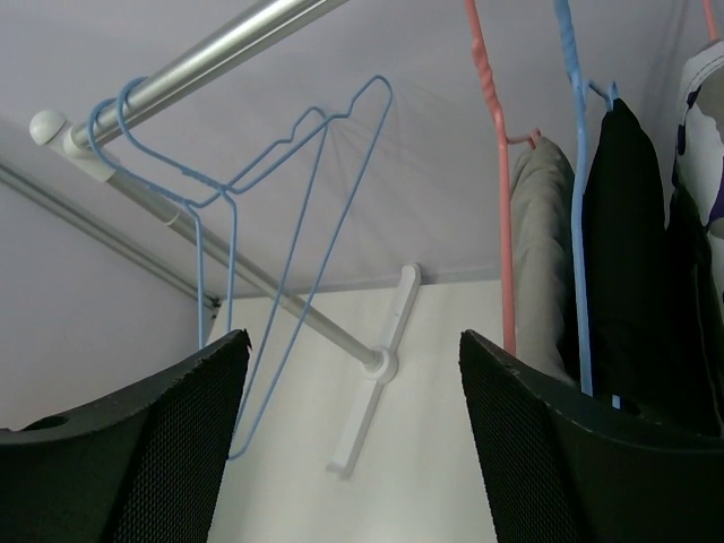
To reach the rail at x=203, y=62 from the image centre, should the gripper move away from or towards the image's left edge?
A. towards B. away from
A.

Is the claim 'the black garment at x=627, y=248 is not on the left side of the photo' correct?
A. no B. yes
B.

